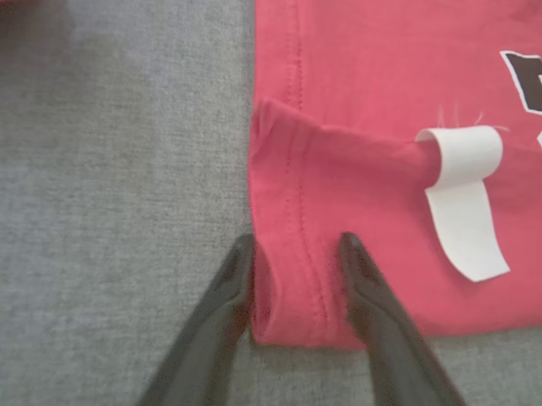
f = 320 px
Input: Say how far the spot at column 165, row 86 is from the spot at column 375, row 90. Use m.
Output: 0.085 metres
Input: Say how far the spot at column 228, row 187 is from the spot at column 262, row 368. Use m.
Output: 0.056 metres
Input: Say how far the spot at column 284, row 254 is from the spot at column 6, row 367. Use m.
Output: 0.076 metres
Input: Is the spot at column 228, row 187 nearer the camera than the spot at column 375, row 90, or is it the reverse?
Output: The spot at column 228, row 187
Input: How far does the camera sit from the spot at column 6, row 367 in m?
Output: 0.078 metres
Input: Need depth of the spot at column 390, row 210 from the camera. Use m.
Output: 0.111 metres
